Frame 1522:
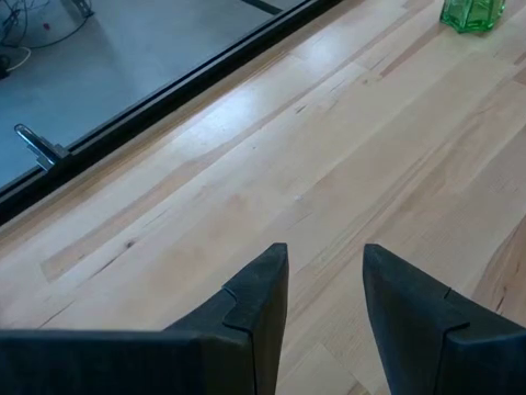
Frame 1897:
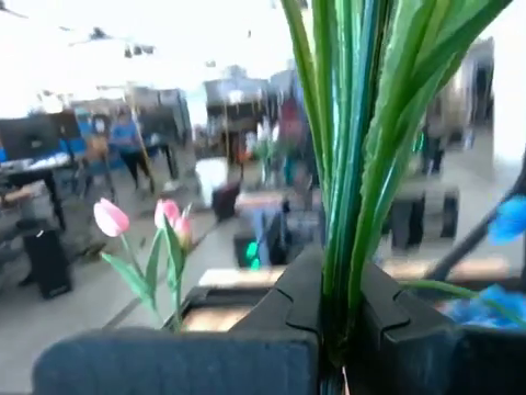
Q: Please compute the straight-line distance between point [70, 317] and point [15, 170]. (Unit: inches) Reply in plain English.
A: They're about 76.7in apart.
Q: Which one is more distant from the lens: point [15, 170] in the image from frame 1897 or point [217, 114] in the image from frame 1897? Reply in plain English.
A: The farther one is point [217, 114] in the image from frame 1897.
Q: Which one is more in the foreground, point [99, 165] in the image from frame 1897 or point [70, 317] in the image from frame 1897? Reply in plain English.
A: It looks like point [70, 317] in the image from frame 1897 is nearer.
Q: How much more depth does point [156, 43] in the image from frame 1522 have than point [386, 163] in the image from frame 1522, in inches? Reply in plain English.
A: Just about 79.7in.
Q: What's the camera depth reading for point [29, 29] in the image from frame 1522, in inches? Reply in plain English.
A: The camera is 110.2in from point [29, 29] in the image from frame 1522.
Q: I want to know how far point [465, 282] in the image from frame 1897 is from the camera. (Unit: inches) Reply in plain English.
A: Estimated at 27.6in.
